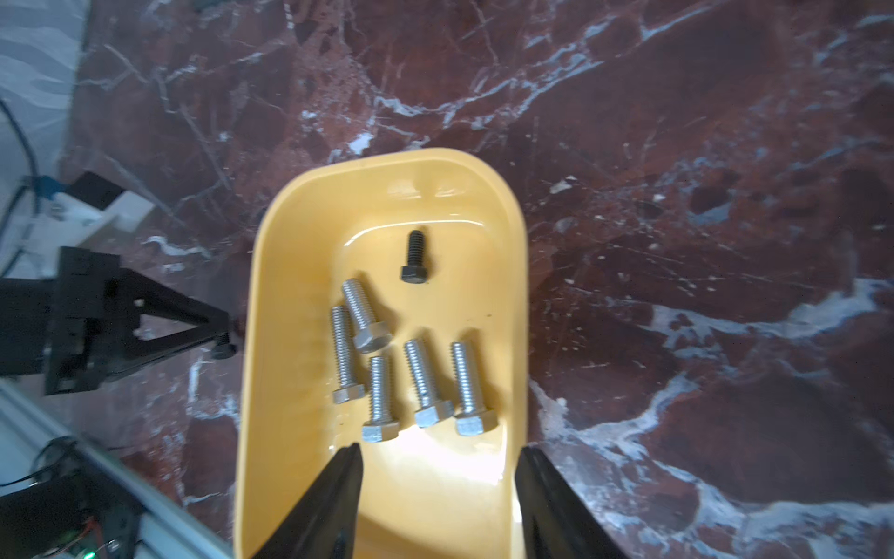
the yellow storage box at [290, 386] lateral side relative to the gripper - left
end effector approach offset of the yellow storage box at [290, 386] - 9.8 cm
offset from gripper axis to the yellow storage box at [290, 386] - left by 10.1 cm, down by 6.7 cm
